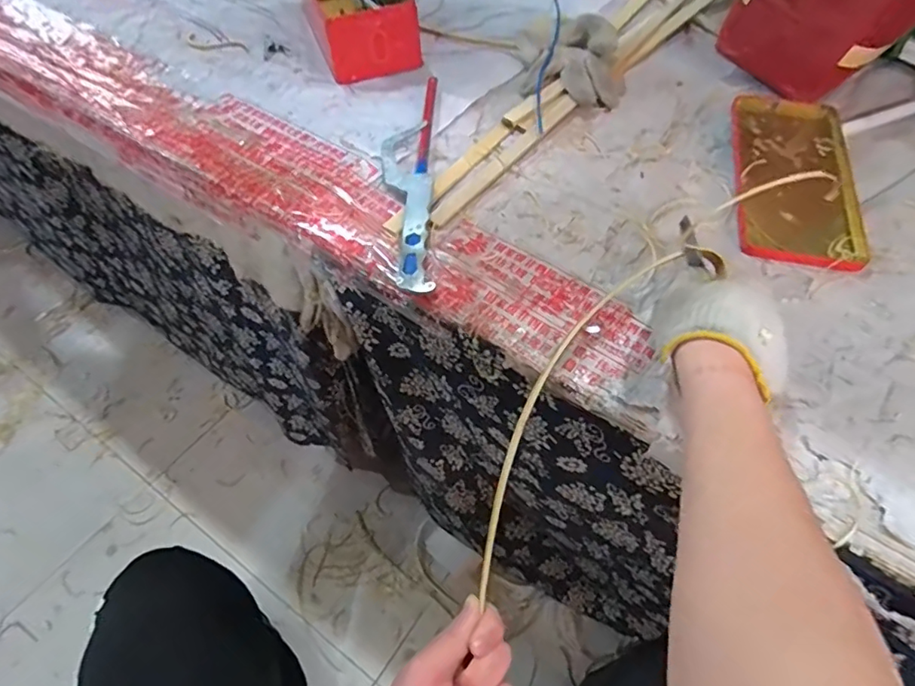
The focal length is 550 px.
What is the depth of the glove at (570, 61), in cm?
68.0
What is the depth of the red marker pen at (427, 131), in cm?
60.8
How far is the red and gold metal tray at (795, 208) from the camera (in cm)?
56.8
